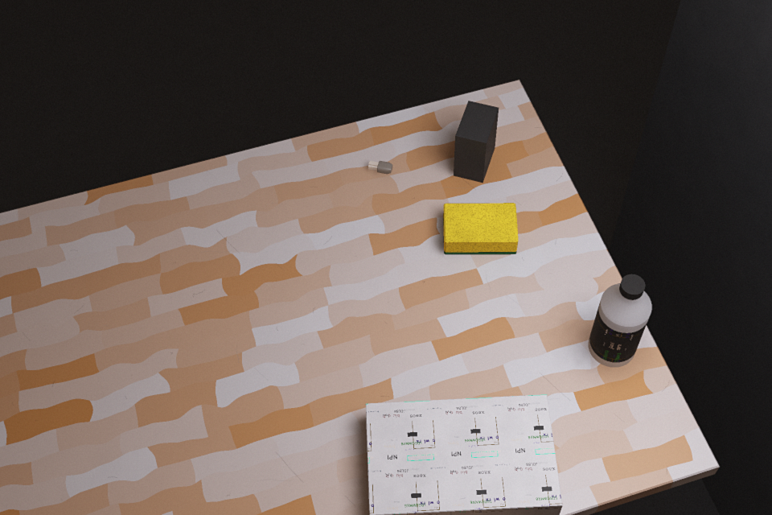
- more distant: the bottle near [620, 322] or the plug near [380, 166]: plug
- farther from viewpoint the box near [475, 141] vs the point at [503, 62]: point at [503, 62]
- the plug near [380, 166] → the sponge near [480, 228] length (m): 0.2
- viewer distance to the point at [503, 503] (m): 1.2
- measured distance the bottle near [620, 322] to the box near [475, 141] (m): 0.4
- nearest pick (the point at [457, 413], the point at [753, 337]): point at [457, 413]
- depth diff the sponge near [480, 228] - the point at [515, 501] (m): 0.2
